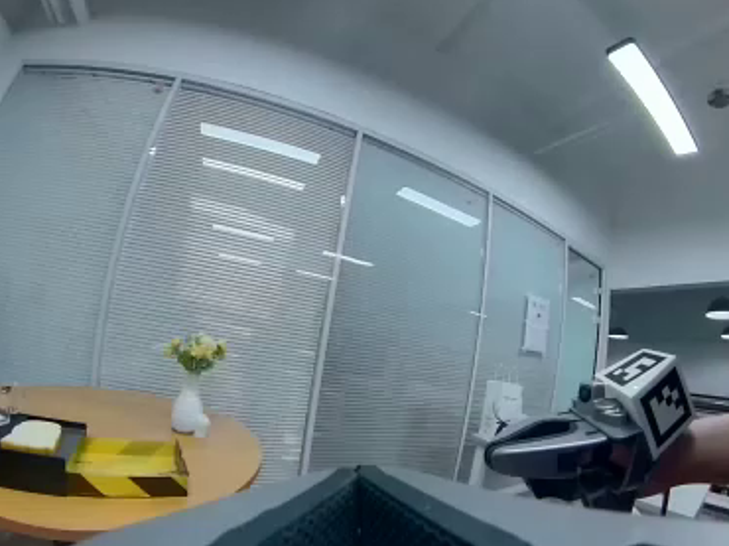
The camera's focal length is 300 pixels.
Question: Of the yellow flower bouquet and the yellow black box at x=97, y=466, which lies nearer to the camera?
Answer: The yellow black box.

